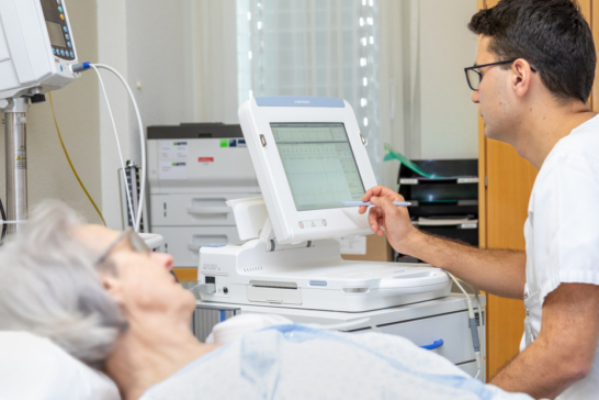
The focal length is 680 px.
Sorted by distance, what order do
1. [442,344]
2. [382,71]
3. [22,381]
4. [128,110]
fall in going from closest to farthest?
[22,381] → [442,344] → [128,110] → [382,71]

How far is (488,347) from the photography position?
2.37 metres

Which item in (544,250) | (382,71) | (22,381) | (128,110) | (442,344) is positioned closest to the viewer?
(22,381)

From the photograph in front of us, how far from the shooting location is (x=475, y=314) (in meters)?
1.61

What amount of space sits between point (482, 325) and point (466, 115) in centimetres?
166

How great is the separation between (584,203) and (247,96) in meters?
2.38

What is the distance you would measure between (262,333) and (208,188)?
165cm

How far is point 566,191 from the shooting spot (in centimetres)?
114

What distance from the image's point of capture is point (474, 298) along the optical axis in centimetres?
163

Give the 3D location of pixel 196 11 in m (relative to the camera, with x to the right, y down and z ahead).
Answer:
(-0.49, -0.90, 3.28)

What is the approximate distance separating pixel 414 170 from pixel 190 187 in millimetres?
876

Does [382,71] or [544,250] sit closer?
[544,250]

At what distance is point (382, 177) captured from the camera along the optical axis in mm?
3157

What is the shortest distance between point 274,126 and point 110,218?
137cm

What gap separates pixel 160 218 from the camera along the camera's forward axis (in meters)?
2.59

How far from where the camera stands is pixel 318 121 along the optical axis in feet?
5.48

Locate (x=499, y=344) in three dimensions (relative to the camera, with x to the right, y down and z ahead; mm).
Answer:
(707, 509, 2357)

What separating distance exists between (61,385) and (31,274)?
0.17 m

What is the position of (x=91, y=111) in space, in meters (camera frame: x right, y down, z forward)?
(-0.79, -0.34, 2.62)

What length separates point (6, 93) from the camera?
1.55m

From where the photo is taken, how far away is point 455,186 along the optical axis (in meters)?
2.63

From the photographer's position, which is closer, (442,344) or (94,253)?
(94,253)
